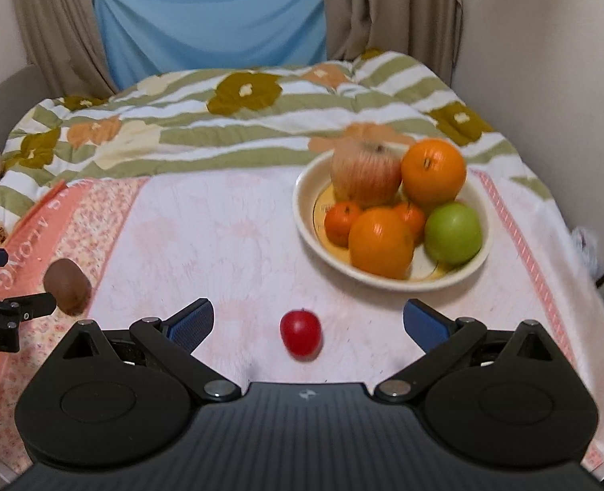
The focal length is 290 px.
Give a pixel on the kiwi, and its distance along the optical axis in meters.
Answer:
(66,286), 0.223 meters

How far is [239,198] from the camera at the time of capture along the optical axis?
329 mm

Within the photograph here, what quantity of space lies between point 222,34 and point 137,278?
4.539 ft

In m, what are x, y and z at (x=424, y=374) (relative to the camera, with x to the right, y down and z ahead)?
(0.029, 0.031, 0.063)

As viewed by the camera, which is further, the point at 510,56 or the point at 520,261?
the point at 510,56

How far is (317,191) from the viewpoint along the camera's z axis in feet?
1.026

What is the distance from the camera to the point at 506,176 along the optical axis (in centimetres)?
56.1

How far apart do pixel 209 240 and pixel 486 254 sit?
0.261 meters

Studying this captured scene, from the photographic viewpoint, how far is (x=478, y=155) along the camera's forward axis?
0.643 m

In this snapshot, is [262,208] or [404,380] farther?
[262,208]

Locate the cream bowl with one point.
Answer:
[305, 216]

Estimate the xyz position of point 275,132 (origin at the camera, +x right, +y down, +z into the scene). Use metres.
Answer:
(-0.071, -0.296, 0.746)

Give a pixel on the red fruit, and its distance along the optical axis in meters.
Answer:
(300, 334), 0.204 meters

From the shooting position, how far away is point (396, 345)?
0.703 feet

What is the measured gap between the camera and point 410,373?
0.210 feet

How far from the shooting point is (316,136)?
2.410ft

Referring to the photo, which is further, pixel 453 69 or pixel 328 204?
pixel 453 69

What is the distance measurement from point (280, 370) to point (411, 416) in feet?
0.568

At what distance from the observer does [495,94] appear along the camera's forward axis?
89.2 centimetres

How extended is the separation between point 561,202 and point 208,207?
99.7 centimetres
